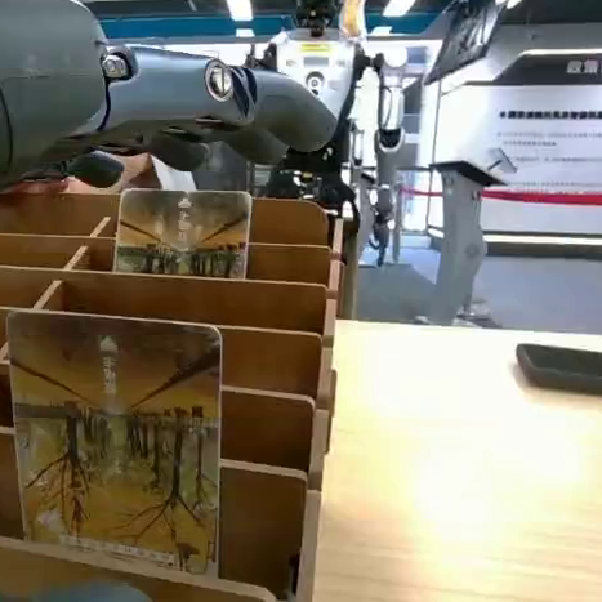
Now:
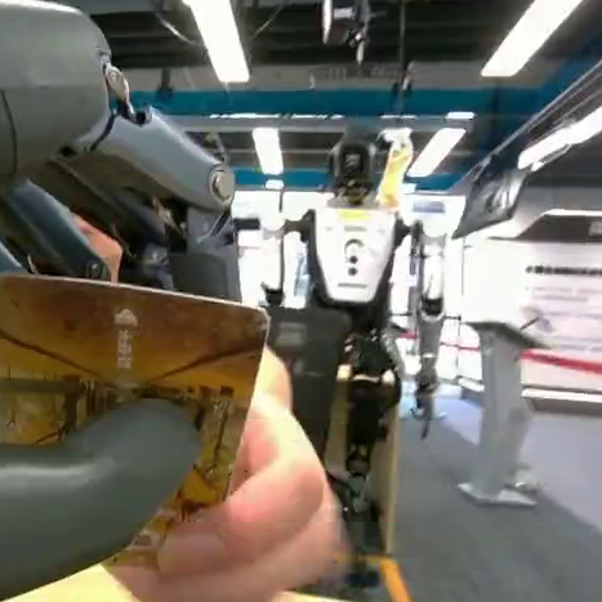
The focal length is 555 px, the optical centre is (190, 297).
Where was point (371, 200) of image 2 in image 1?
[332, 30]
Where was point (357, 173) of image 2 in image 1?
[320, 3]
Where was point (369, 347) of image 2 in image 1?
[329, 181]
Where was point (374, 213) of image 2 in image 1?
[334, 44]
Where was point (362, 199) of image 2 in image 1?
[323, 29]
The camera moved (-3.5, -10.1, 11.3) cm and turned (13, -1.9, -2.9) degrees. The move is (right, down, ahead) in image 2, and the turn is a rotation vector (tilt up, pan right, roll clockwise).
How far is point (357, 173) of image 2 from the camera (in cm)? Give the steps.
Same point in image 1: (320, 3)
Lens distortion: small
Without the rotation = (320, 3) rotated by (-13, 1.9, 2.9) degrees = (338, 154)
Parallax in x = 338 - 357 = -19 px
Pixels from centre = 338 - 190 = 148 px
Depth = (focal length × move right - pixels from centre × move ahead) / parallax = (555 × (-3.5) - 148 × 11.3) / (-19) = (-1942.5 - 1672.4) / (-19) = -3614.9 / (-19) = 190.3 cm
